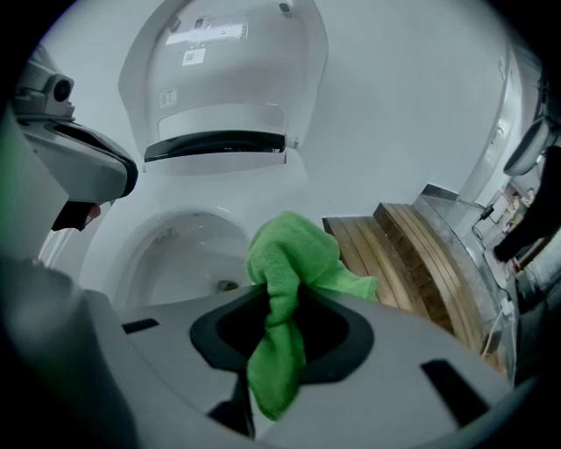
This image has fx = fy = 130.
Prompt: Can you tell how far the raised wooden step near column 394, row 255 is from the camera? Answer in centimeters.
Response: 54.1 centimeters.

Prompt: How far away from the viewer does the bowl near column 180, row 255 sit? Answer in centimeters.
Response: 29.8 centimeters.

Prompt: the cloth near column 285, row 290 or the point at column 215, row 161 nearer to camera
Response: The cloth near column 285, row 290.

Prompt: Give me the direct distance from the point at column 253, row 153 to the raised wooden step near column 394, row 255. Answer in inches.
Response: 29.9 inches.

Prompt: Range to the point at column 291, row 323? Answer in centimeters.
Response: 9.3 centimeters.

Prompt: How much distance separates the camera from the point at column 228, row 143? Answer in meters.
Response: 0.198 meters.

